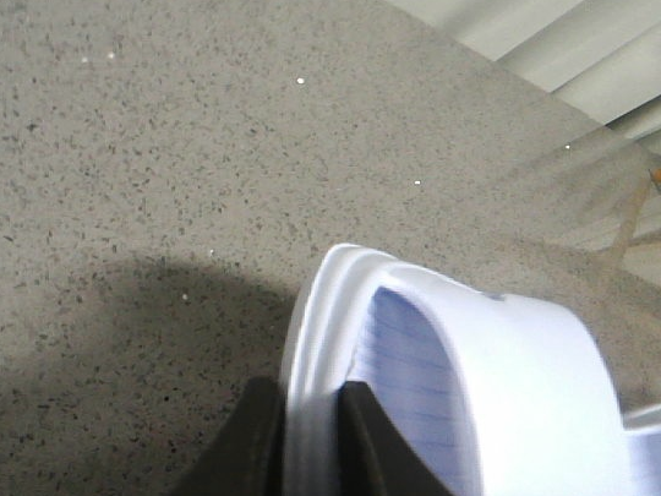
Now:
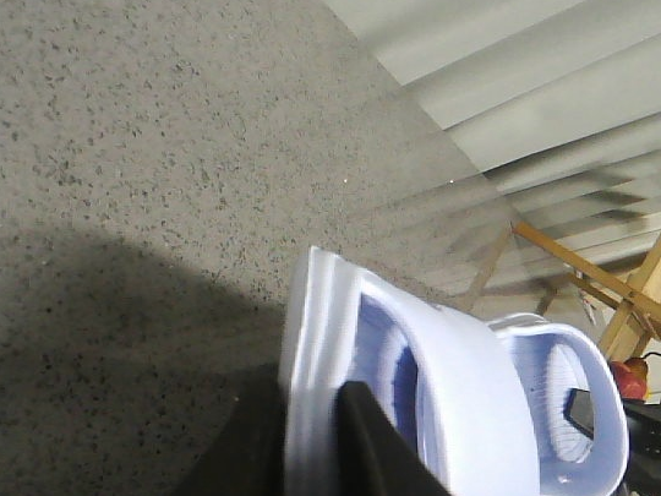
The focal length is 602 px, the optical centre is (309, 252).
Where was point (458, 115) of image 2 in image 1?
[564, 75]
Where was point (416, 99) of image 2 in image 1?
[513, 70]
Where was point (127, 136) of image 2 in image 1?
[215, 215]
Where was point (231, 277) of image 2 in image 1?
hidden
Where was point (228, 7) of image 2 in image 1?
[294, 52]
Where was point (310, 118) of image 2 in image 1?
[394, 133]
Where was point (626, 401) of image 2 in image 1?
out of view
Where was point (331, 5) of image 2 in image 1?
[402, 5]
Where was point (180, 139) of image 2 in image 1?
[264, 201]
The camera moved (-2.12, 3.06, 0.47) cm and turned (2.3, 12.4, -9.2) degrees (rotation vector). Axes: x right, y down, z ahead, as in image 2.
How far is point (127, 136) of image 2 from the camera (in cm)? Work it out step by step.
Same point in image 1: (215, 215)
Lens distortion: small
Without the rotation = (215, 215) rotated by (-2.3, -12.4, 9.2) degrees = (81, 211)
Shift in y = 211 - 136 = 75 px
Pixels from centre = 211 - 252 = -41 px
Depth = (focal length * move down - pixels from centre * move ahead) / shift = (602 * 3.06 - (-41) * 0.47) / 75 = (1842.12 - (-19.27)) / 75 = 1861.39 / 75 = 24.8 cm
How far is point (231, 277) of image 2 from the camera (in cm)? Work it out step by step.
Same point in image 1: hidden, so can't triangulate
Estimated depth ≈ 28.3 cm
